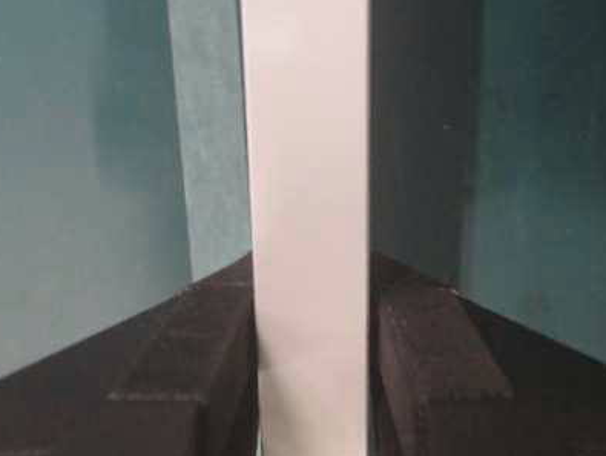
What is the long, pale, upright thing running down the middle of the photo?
A pale, flat strip or bar
From this vantage point, how far off is the point at (301, 77)? (Unit: cm) Digits only.
12
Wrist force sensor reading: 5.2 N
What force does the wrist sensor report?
5.2 N
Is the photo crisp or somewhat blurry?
Somewhat blurry
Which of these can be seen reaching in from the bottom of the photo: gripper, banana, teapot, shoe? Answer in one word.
Gripper
